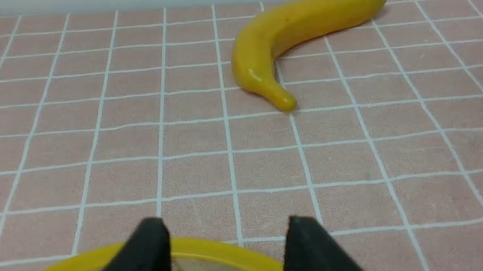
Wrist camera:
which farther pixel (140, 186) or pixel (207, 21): pixel (207, 21)
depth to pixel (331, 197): 0.339 m
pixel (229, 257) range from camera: 0.278 m
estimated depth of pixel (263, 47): 0.429 m
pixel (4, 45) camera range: 0.492 m
